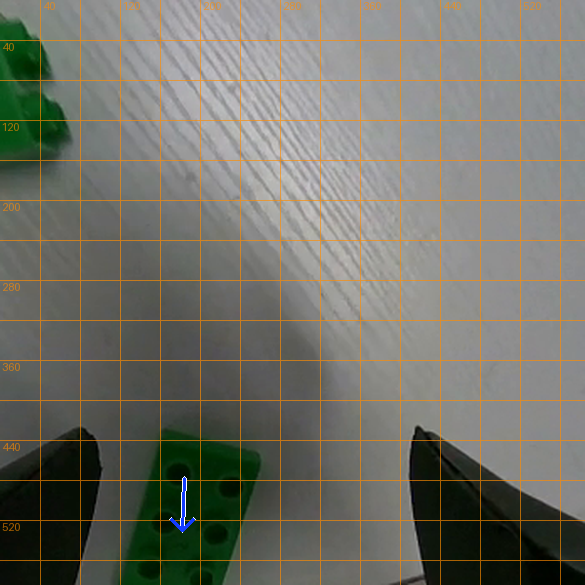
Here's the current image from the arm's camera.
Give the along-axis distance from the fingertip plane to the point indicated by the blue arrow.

0.3 inches

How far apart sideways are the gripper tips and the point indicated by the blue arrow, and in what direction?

0.9 inches left

